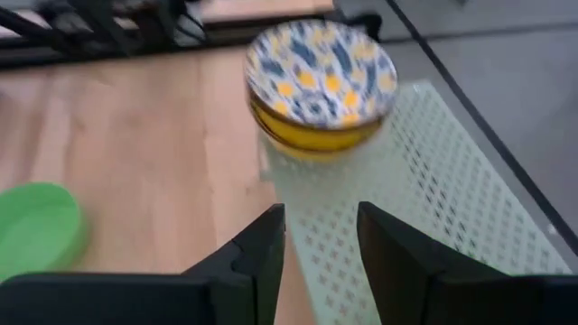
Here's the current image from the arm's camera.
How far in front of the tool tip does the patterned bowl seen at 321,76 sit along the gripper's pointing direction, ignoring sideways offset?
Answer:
14.7 cm
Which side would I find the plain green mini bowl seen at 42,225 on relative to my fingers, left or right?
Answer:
left
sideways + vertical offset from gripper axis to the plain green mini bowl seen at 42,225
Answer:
left by 32.1 cm, down by 14.3 cm
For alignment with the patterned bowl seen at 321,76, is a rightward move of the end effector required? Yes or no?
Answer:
yes
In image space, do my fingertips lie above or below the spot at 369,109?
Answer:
below
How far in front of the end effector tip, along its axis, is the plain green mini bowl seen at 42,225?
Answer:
21.6 cm
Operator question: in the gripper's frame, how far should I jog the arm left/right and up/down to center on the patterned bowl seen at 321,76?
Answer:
right by 1.4 cm, up by 3.9 cm
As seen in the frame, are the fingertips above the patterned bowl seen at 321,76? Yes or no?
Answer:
no
